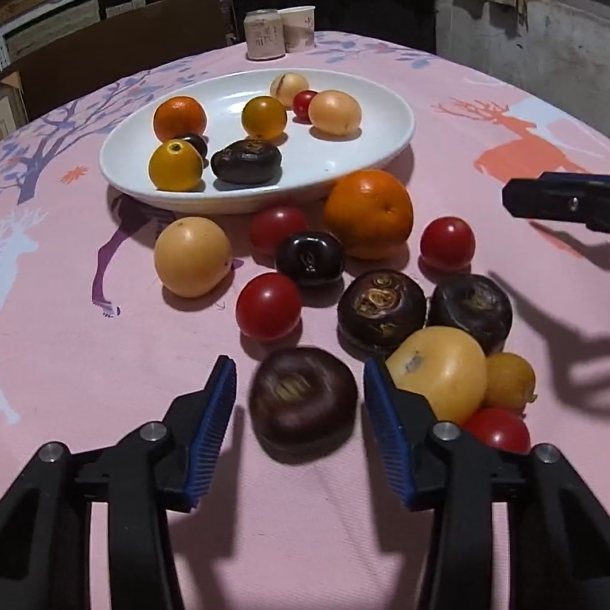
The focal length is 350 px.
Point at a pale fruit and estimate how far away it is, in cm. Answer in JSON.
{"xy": [191, 249], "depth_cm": 16.3}
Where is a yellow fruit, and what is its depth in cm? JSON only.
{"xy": [176, 165], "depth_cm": 20.7}
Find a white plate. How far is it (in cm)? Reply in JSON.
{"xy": [312, 163], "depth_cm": 24.7}
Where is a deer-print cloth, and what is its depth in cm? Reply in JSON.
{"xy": [51, 331], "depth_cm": 16.8}
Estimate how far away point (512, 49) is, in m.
1.109
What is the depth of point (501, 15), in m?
1.043
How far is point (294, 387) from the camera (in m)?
0.124
